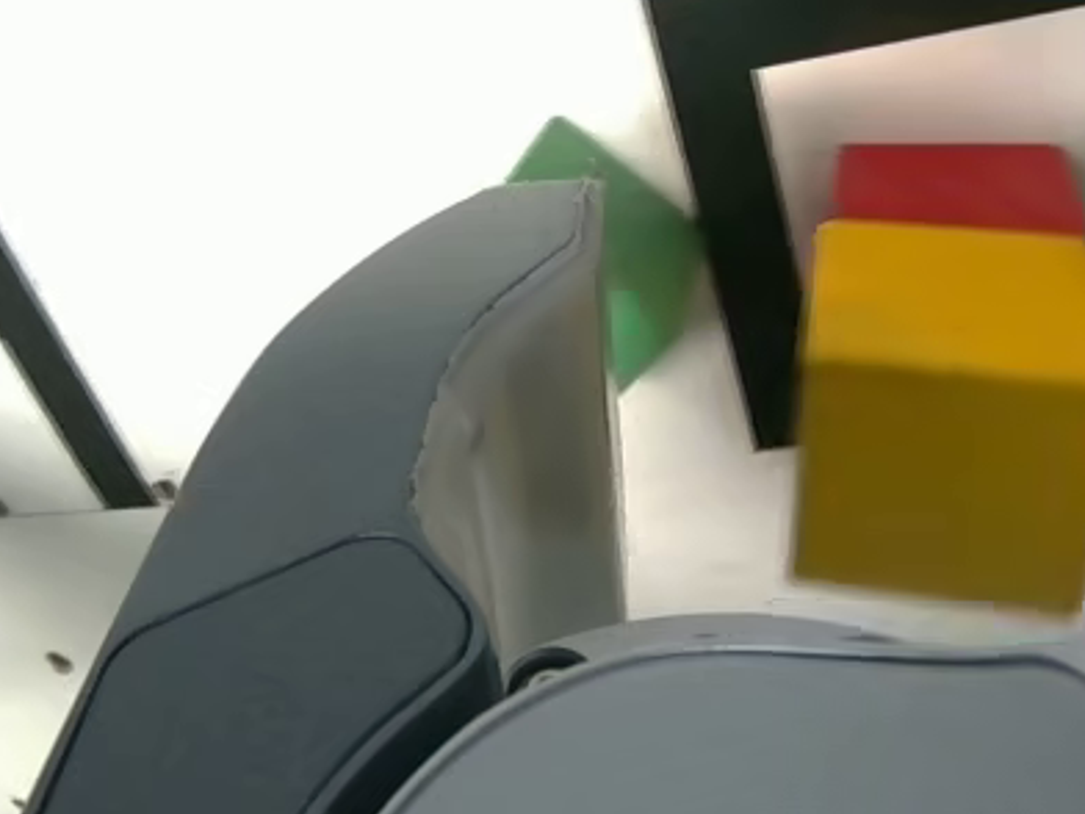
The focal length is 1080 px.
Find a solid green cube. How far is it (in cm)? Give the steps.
Position in the image: (646, 233)
Edge pixels: (555, 117), (674, 339)
Size in the image = sqrt((674 - 555)^2 + (339 - 117)^2) = 252 px
Actual size: about 5.3 cm
Depth = focal length * actual size / size in the image = 1080 * 5.3 / 252 = 22.7 cm
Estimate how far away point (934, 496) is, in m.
0.147
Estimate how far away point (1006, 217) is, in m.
0.174
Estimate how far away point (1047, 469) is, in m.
0.141
